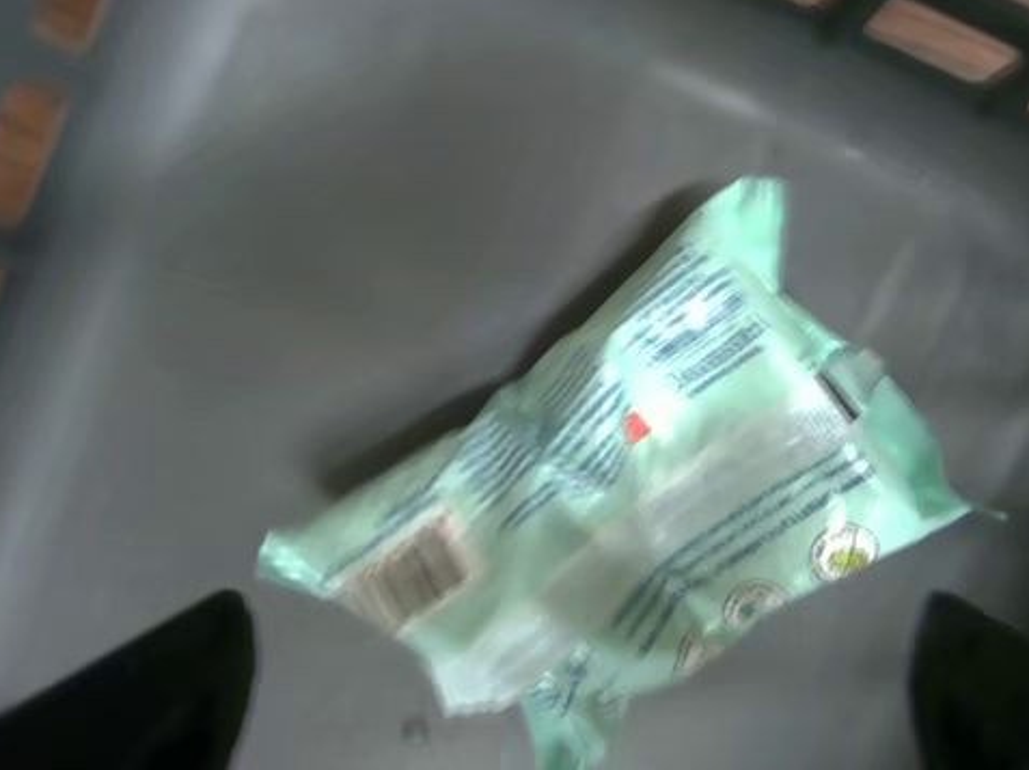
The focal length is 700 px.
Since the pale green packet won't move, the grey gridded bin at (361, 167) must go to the right in the image to meet it.
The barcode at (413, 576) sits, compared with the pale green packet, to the left in the photo.
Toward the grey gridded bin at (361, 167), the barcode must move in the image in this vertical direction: up.
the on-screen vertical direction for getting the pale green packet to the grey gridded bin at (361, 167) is up
